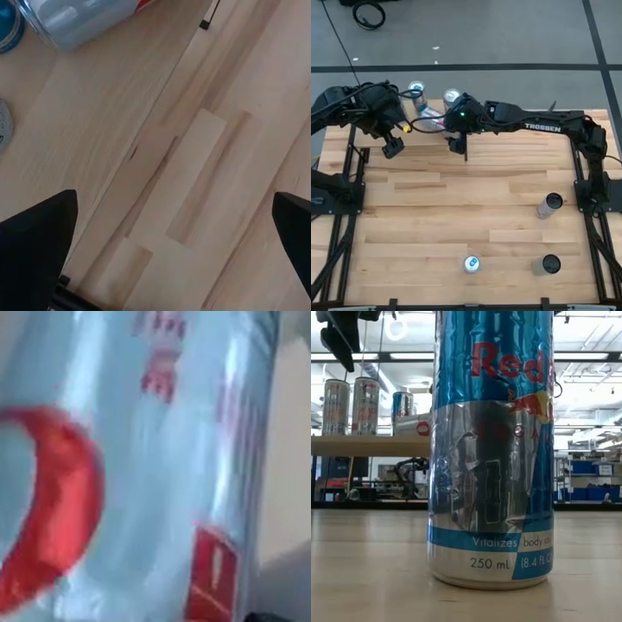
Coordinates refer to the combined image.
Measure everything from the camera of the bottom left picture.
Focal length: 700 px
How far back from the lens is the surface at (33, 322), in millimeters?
133 mm

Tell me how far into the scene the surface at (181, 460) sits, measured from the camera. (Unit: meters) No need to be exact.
0.12 m

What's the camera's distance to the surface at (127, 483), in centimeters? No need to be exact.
12 cm

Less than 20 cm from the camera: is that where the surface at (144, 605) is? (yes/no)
yes

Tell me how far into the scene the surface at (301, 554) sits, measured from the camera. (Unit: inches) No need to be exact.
6 in

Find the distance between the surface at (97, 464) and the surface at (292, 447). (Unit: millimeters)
133 mm

